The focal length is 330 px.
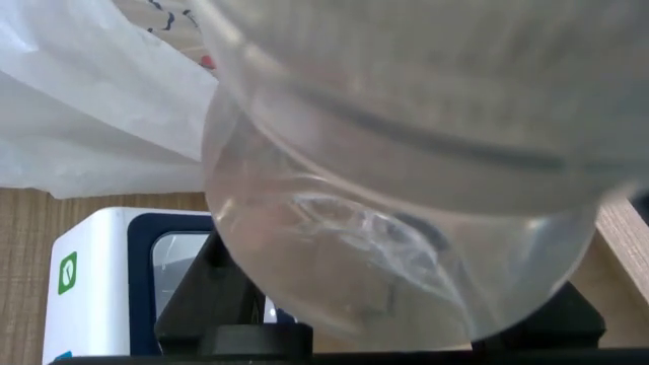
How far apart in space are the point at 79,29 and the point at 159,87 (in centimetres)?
3.7

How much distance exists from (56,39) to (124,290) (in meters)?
0.117

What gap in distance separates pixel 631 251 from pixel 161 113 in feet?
1.064

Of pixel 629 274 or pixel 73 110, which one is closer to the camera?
pixel 73 110

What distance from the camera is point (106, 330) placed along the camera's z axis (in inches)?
5.63

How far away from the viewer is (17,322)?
161 mm

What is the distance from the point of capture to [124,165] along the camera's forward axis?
19.1 centimetres

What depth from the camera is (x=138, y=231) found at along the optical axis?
0.168 meters

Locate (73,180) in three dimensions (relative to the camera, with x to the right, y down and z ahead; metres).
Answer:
(-0.136, 0.001, 0.177)

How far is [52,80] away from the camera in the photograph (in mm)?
158

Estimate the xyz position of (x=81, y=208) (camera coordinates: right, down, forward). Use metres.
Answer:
(-0.152, 0.019, 0.205)

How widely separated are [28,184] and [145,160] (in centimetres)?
5.5

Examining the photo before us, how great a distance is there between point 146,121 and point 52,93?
0.043 meters

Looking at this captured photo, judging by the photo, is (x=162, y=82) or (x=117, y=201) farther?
(x=117, y=201)

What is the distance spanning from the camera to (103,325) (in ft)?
0.471

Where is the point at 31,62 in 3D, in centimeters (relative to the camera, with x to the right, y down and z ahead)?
(-13.6, -5.4, 15.3)

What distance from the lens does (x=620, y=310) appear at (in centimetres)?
25.0

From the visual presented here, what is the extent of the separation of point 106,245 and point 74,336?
0.135 feet

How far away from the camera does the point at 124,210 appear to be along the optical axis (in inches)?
6.71

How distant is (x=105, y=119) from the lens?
0.565 ft

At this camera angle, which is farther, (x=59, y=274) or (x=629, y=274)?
(x=629, y=274)
